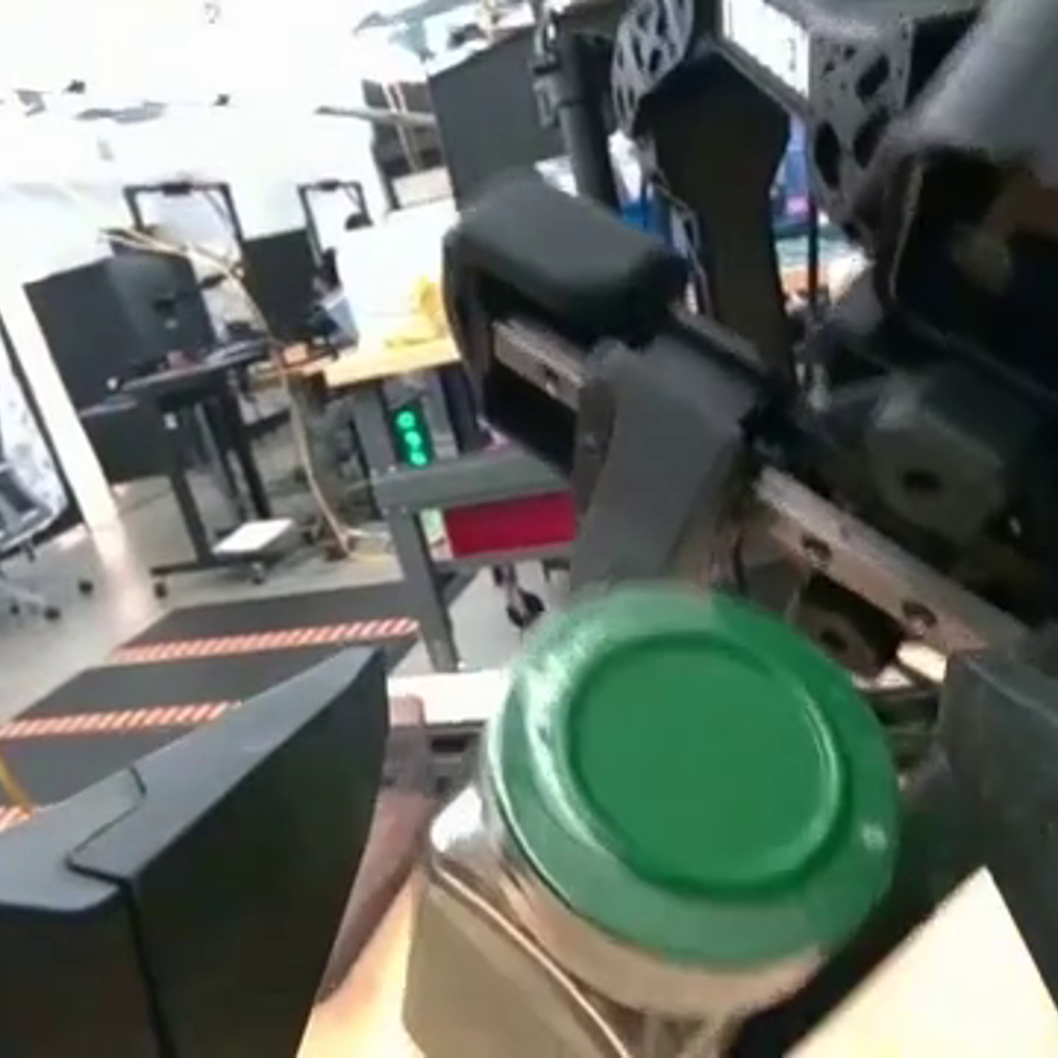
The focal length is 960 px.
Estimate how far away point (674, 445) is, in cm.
14.5
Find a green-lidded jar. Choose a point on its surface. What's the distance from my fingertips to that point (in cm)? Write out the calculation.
Where the fingertips would meet: at (666, 704), depth ≈ 11.0 cm
Green-lidded jar: at (683, 768), depth ≈ 9.9 cm
Forward = object depth - fingertip depth = 9.9 - 11.0 = -1.1 cm
Right of the fingertips ≈ 0.1 cm
Down from the fingertips ≈ 0.5 cm
Distance = sqrt(forward^2 + right^2 + down^2) = sqrt((-1.1)^2 + 0.1^2 + 0.5^2) = 1.2 cm
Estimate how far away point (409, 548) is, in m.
2.497
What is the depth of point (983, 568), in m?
0.150
